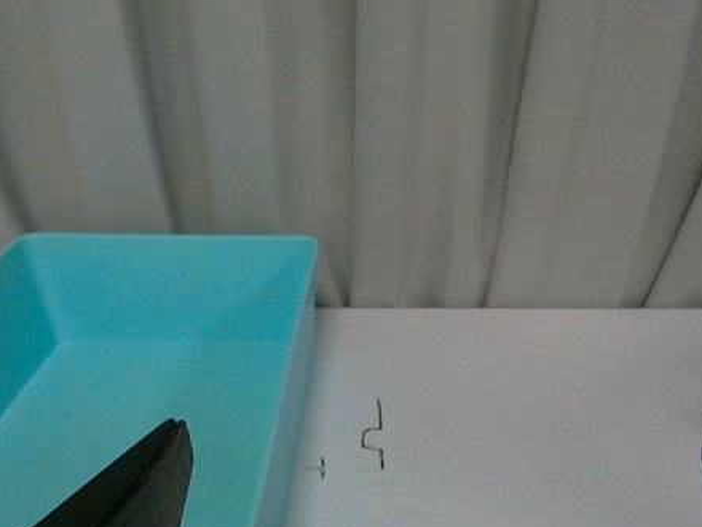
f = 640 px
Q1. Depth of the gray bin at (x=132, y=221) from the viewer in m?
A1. No gray bin in view, so I can't say.

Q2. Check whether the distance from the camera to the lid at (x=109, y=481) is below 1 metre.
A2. No lid in view, so I can't say.

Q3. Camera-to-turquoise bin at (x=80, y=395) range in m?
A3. around 0.496 metres

